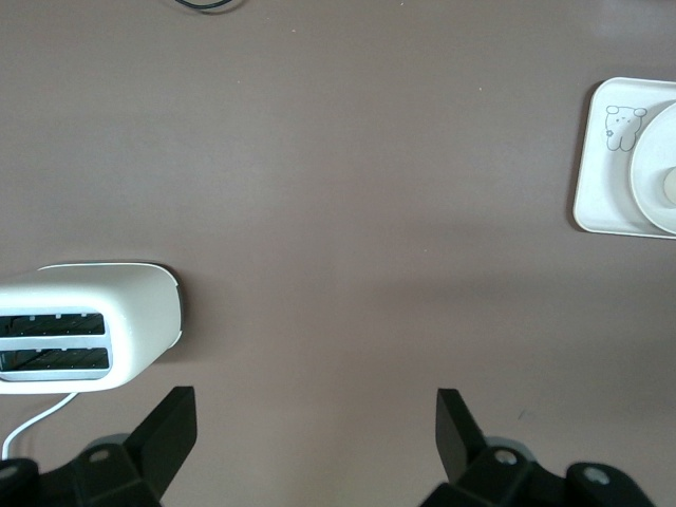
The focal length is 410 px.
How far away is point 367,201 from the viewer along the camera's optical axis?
1.977 feet

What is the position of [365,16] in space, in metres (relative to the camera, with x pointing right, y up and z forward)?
(0.034, 0.336, 0.564)

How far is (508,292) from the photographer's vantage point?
62.8 cm

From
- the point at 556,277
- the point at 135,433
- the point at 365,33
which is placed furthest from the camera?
the point at 556,277

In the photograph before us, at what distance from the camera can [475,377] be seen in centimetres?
64.7

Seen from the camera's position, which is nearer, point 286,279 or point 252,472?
point 286,279

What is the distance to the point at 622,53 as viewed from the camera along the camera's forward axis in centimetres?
57.9

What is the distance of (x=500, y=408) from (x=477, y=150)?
0.408 meters

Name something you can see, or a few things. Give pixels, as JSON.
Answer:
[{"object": "bun", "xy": [669, 187]}]

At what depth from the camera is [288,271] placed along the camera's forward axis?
61.6 cm

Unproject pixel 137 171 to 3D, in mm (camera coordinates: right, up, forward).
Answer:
(-295, 125, 590)

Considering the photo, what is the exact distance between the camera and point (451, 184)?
0.601 meters

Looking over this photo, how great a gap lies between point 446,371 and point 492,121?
38.3 centimetres

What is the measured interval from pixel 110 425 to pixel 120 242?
0.973 ft

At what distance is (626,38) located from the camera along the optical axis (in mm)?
576

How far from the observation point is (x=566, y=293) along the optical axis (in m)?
0.630

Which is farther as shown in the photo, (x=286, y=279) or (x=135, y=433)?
(x=286, y=279)

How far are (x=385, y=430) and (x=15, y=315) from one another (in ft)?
1.773
